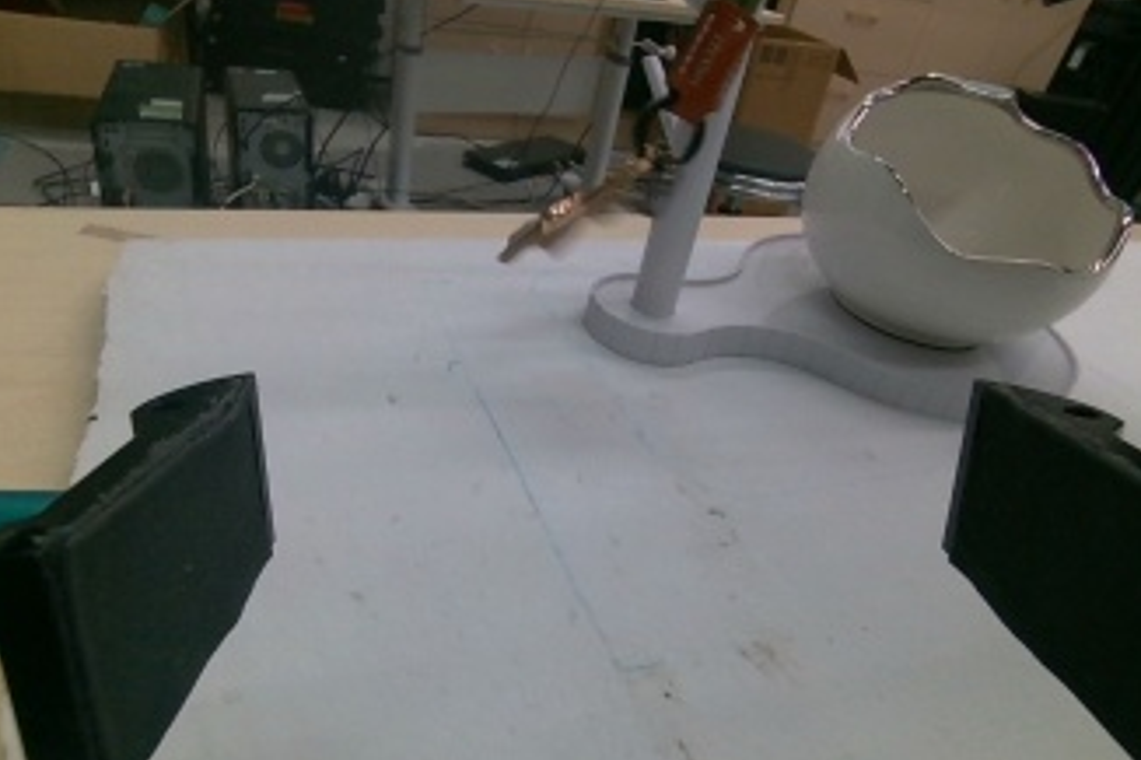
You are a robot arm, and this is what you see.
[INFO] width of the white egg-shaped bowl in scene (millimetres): 126
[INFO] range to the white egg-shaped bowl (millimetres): 395
